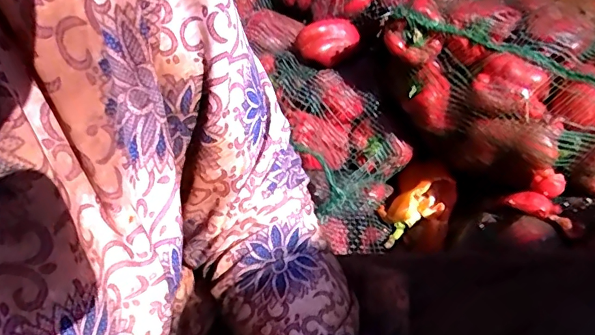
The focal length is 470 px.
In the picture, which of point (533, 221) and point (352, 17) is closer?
point (533, 221)

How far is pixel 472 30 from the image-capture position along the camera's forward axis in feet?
1.98

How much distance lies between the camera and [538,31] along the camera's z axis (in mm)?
590

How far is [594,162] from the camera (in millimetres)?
550

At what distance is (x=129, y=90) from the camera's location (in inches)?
7.21

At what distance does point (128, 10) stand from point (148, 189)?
0.07 meters

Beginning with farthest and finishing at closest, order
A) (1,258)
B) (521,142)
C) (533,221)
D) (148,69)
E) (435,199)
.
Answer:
(435,199) > (521,142) > (533,221) > (148,69) > (1,258)

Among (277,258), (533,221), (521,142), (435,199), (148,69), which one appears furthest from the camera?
(435,199)

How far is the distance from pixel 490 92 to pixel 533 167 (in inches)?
4.04

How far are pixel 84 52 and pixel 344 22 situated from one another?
622mm

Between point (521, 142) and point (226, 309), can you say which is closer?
point (226, 309)

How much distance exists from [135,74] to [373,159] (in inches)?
21.03

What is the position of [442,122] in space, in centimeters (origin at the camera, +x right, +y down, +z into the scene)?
(19.0, -5.9, 62.2)

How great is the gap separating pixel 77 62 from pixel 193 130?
0.09 metres

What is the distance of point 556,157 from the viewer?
21.68 inches

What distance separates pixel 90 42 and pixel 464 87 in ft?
1.73

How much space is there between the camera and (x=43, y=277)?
15.4 centimetres

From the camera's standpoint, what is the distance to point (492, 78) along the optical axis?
0.58 m

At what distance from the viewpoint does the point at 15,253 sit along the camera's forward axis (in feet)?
0.49

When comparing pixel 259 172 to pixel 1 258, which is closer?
pixel 1 258

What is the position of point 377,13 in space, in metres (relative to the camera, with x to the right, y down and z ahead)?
(0.124, -0.237, 0.729)

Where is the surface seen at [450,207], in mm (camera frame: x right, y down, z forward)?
(225, 59, 696)

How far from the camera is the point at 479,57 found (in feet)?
1.95
